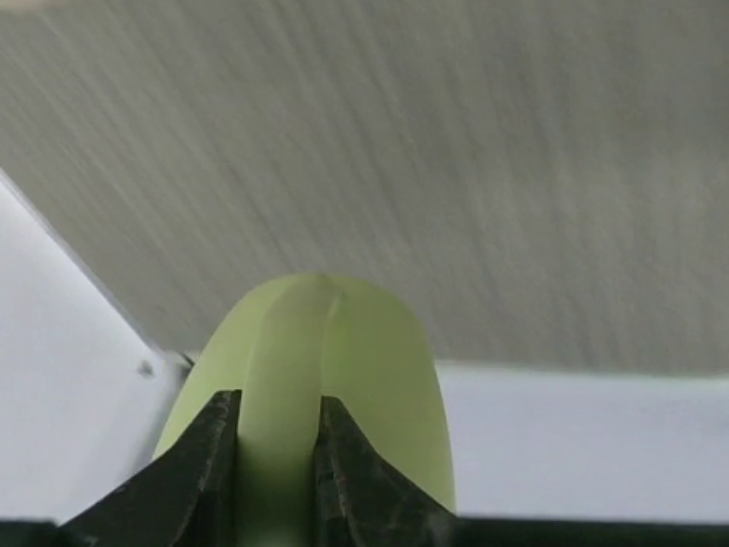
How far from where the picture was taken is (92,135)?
0.38 m

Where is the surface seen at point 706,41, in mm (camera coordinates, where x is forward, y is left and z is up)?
(261, -115, 78)

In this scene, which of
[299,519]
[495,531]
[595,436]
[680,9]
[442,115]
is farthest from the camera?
[595,436]

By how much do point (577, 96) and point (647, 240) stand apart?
8.4 cm

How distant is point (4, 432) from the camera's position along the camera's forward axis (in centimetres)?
46.4

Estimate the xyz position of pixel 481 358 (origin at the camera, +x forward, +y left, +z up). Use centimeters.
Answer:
(43.9, -7.0, -5.2)

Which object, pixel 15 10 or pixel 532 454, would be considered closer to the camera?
pixel 15 10

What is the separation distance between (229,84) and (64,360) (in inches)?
11.38

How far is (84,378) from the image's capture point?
528 mm

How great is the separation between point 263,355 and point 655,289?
10.59 inches

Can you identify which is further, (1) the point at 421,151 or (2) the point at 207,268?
(2) the point at 207,268

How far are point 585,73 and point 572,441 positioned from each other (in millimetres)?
280

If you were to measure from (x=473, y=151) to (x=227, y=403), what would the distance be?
0.22 metres

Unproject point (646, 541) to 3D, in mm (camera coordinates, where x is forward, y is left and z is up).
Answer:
(34, -13, -13)

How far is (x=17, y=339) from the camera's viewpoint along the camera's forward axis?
0.47 meters

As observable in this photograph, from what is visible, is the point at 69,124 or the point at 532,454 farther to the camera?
the point at 532,454

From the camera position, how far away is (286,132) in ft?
1.11

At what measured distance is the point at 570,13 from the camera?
264 mm

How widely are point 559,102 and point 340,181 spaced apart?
0.11 metres

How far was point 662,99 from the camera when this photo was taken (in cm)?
28.0

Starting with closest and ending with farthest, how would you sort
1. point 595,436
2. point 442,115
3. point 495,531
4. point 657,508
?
1. point 495,531
2. point 442,115
3. point 657,508
4. point 595,436

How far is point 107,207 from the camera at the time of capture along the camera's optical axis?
423 millimetres

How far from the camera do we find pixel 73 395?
1.703ft
